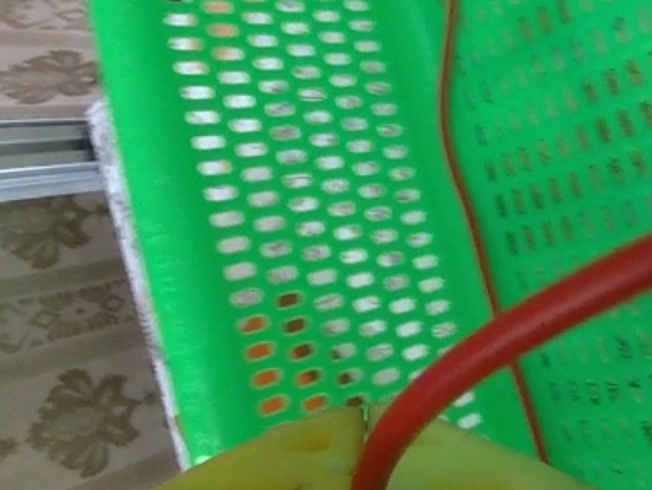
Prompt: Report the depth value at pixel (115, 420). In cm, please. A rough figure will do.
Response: The estimated depth of pixel (115, 420) from the camera is 48 cm.

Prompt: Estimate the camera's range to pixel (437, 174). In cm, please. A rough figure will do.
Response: From the lens, pixel (437, 174) is about 22 cm away.

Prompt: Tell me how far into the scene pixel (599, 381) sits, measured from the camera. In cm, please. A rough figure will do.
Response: Measured from the camera, pixel (599, 381) is 20 cm away.

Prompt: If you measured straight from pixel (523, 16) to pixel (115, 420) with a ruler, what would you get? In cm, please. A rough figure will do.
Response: The segment joining pixel (523, 16) and pixel (115, 420) has a length of 39 cm.

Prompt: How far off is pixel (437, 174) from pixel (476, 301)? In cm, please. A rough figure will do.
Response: The segment joining pixel (476, 301) and pixel (437, 174) has a length of 4 cm.

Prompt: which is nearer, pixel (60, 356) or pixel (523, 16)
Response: In the comparison between pixel (60, 356) and pixel (523, 16), the closer to the camera is pixel (523, 16).

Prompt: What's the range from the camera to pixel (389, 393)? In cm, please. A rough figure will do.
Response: The range from the camera to pixel (389, 393) is 21 cm.

